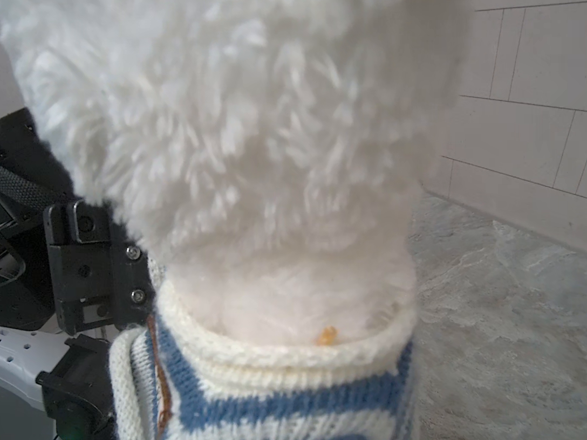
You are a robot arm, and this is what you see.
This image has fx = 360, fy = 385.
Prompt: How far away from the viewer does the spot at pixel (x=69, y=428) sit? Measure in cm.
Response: 33.8 centimeters from the camera.

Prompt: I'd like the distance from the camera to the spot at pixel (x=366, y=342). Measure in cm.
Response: I'd estimate 7.3 centimeters.

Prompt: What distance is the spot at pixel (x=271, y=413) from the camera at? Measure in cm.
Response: Somewhere near 6.7 centimeters.

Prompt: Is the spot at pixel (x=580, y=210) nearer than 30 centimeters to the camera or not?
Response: nope

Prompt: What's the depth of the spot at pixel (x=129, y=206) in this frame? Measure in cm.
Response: Maybe 7.2 centimeters.

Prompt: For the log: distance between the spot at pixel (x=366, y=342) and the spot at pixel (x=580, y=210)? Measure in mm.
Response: Estimated: 741 millimeters.

